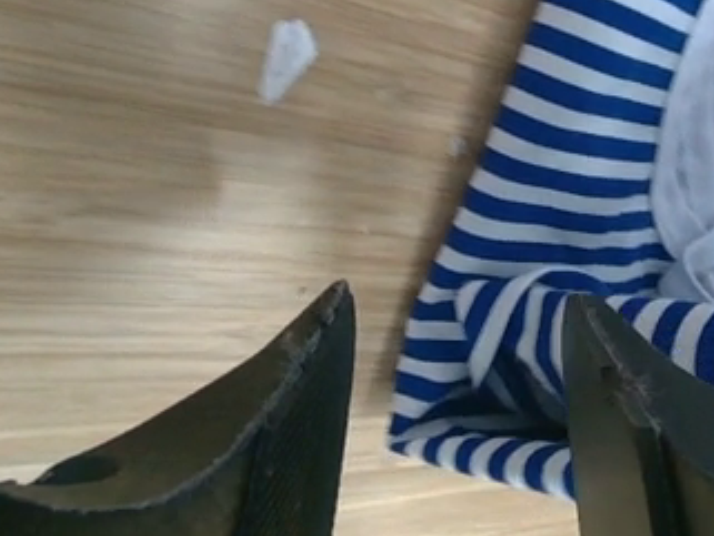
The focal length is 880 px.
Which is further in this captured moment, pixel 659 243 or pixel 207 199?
pixel 659 243

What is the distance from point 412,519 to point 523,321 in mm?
76

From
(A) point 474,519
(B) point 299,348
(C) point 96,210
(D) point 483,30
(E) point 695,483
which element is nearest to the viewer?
(E) point 695,483

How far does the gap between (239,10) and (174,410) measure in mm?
83

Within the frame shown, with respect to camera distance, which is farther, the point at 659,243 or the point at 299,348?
the point at 659,243

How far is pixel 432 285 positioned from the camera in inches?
7.87

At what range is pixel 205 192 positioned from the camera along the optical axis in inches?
6.52

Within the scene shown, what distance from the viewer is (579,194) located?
0.198 meters

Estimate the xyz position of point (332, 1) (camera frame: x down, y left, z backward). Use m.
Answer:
(-0.050, 0.005, -0.161)

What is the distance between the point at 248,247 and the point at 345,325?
50 millimetres

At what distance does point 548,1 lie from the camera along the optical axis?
0.181m

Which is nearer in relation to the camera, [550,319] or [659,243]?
[550,319]

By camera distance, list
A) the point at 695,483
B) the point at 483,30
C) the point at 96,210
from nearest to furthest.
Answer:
the point at 695,483 < the point at 96,210 < the point at 483,30

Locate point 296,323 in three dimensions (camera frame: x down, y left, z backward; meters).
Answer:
(0.007, 0.008, -0.123)

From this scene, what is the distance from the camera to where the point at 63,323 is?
16.3cm

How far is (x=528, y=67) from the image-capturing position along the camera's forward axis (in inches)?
7.28

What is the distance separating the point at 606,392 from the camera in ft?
0.306

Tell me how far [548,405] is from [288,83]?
8.9 centimetres

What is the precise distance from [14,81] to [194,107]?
0.096ft

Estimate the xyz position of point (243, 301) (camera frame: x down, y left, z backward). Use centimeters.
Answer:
(0.6, 2.2, -18.0)

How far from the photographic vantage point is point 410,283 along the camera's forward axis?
0.201m

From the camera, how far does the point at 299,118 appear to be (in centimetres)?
16.8

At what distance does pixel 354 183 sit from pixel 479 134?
0.032 meters
